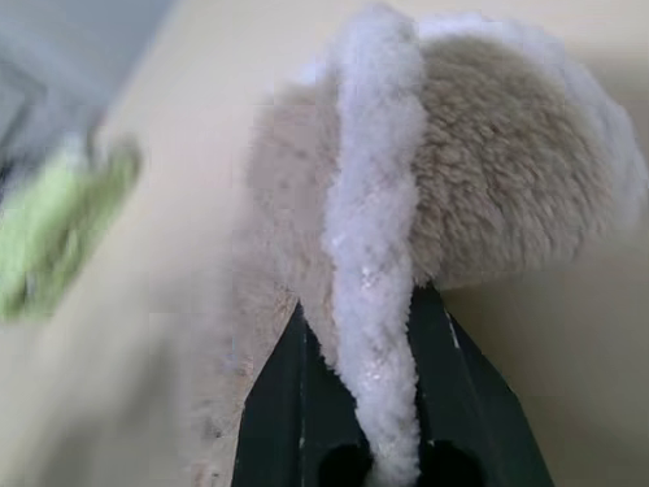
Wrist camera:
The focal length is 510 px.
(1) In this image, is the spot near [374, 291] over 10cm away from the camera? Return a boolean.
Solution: False
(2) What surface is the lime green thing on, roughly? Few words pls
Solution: on a pale beige surface
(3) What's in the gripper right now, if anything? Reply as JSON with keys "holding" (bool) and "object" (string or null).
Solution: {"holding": true, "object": "fuzzy beige and white fabric item"}
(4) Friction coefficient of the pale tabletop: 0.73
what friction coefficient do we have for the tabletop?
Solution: The tabletop's friction coefficient is given as 0.73.
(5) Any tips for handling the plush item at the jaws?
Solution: It's soft and deformable, so pinch a good fold of it and lift slowly so it doesn't slip out.
